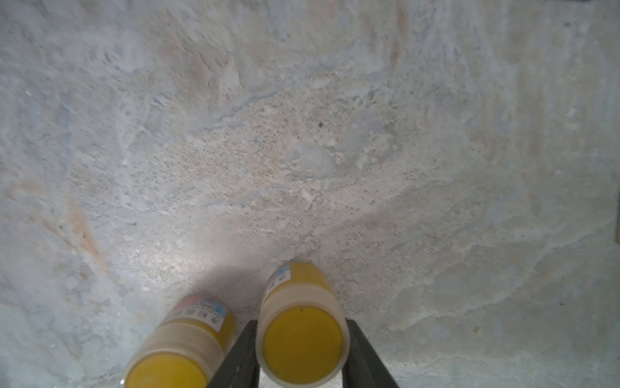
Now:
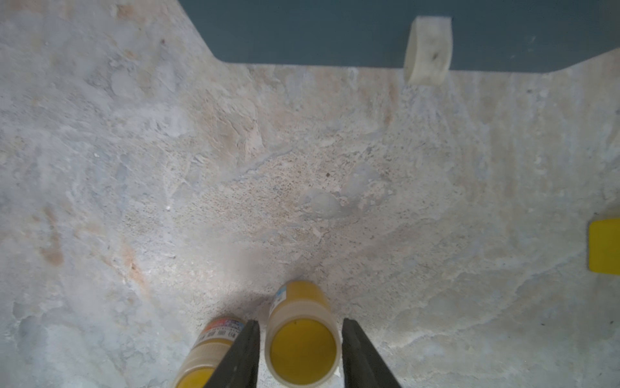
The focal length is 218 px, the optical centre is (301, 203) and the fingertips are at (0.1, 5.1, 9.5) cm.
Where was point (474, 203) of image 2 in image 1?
[493, 163]
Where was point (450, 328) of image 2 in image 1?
[458, 308]
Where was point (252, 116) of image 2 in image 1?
[227, 47]
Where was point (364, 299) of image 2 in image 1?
[361, 275]
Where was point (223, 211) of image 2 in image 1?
[192, 168]
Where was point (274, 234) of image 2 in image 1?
[256, 197]
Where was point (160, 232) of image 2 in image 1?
[116, 193]
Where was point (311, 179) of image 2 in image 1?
[300, 129]
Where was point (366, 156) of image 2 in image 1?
[367, 103]
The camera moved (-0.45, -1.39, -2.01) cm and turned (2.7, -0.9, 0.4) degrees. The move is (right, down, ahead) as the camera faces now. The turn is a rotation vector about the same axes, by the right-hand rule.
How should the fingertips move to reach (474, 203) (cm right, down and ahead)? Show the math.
Same point in image 1: (493, 163)
Lens distortion: small
Corrected for the turn = (493, 163) rotated by (-2.7, 0.9, -0.4) degrees = (497, 172)
Disparity in y = 172 - 203 = -31 px
Pixels from centre = 172 - 203 = -31 px
Depth = (focal length * move down - pixels from centre * move ahead) / disparity = (218 * (-1.39) - (-31) * (-2.01)) / (-31) = (-303.02 - 62.31) / (-31) = -365.33 / (-31) = 11.8 cm
Right of the camera = (x - centre x) * depth / focal length = (474 - 301) * 11.8 / 218 = 9.4 cm
Down from the camera = (y - centre y) * depth / focal length = (203 - 203) * 11.8 / 218 = 0.0 cm
Offset = (right, down, depth) - fingertips = (9.4, 0.0, 11.8) - (0.1, 5.1, 9.5) = (9.3, -5.1, 2.3) cm
Between the fingers? no
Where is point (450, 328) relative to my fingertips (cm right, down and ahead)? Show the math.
Same point in image 1: (458, 308)
Lens distortion: small
Corrected for the turn = (458, 308) rotated by (-2.7, 0.9, -0.4) degrees = (468, 321)
Disparity in x = 468 - 450 = 18 px
Pixels from centre = 468 - 301 = 167 px
Depth = (focal length * move right - pixels from centre * move ahead) / disparity = (218 * (-0.45) - 167 * (-2.01)) / 18 = (-98.1 - (-335.67)) / 18 = 237.57 / 18 = 13.2 cm
Right of the camera: about 9.1 cm
Down from the camera: about 7.1 cm
Offset = (right, down, depth) - fingertips = (9.1, 7.1, 13.2) - (0.1, 5.1, 9.5) = (9.0, 2.0, 3.7) cm
Between the fingers? no
